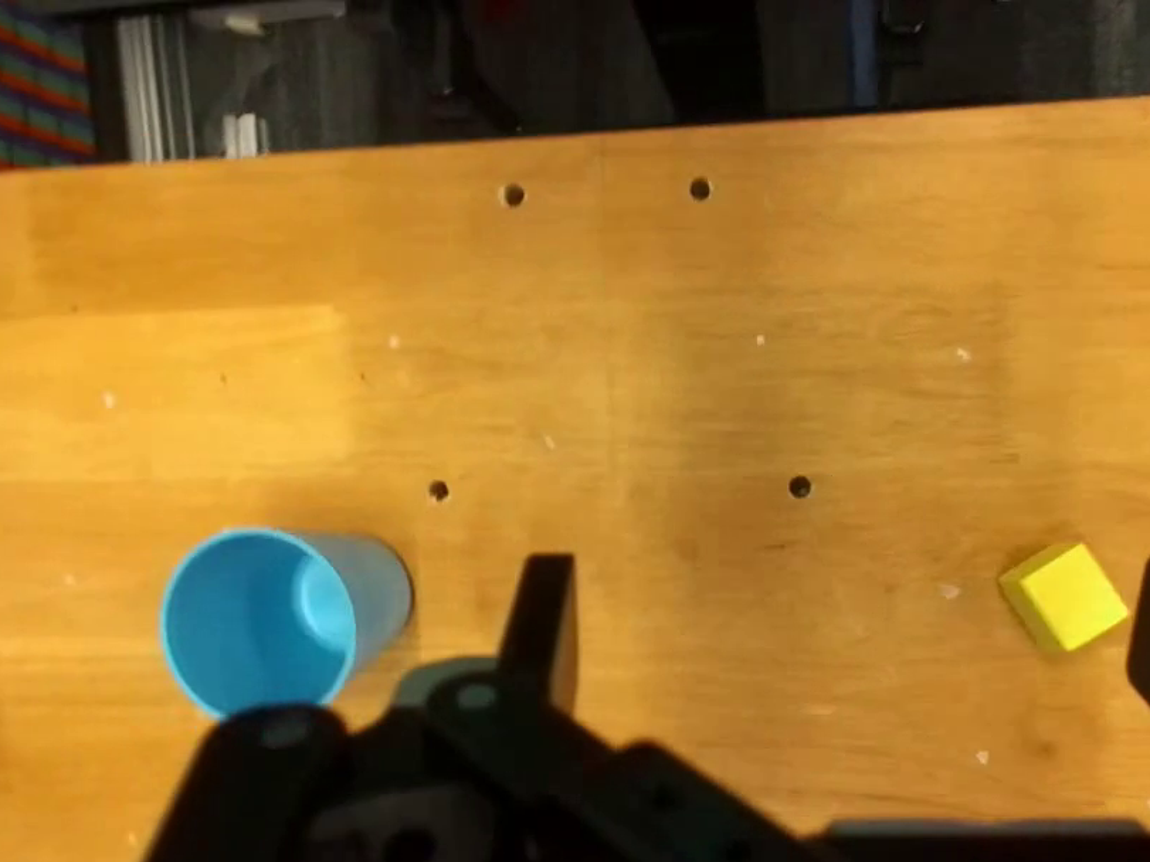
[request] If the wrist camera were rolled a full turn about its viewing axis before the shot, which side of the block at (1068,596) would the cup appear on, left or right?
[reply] Left
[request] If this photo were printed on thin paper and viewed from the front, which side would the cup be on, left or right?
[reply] Left
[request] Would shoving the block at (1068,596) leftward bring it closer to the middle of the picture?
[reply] Yes
